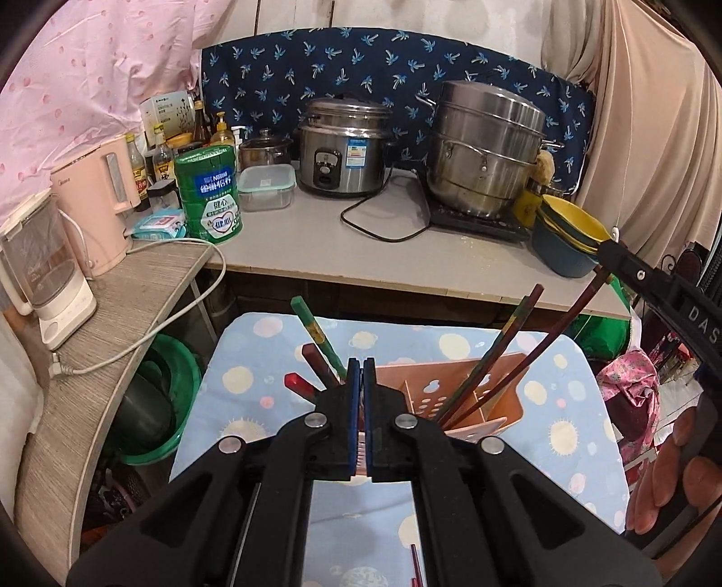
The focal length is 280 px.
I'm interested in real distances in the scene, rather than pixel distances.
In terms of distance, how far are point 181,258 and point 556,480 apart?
2.323ft

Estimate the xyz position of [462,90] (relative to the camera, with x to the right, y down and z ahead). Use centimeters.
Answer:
(22.2, -44.5, 45.9)

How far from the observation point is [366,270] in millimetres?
495

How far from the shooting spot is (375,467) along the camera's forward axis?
63mm

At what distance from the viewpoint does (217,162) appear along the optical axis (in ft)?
1.36

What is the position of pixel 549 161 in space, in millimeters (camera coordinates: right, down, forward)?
(544, -379, 601)

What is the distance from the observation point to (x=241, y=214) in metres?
0.61

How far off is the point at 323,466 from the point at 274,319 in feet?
1.33

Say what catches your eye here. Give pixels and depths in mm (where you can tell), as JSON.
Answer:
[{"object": "rice cooker", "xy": [346, 143], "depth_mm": 597}, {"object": "pink slotted utensil holder", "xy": [394, 378], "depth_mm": 238}, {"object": "green tin", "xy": [209, 194], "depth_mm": 442}, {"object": "counter", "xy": [317, 243], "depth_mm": 546}, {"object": "green chopstick", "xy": [317, 339]}, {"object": "steel steamer pot", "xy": [488, 149], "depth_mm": 501}]

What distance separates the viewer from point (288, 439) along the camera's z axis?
0.07m

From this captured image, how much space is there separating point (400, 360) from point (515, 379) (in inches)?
7.25

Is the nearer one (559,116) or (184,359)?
(184,359)

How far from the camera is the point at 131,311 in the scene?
12.77 inches

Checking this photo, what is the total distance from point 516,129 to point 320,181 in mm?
491

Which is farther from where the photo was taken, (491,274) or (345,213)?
(345,213)

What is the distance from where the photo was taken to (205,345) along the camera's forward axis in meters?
0.61

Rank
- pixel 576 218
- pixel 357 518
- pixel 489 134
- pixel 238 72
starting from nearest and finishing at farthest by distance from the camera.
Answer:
pixel 357 518 → pixel 489 134 → pixel 576 218 → pixel 238 72

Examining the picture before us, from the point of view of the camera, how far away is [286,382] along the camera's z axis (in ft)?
0.42
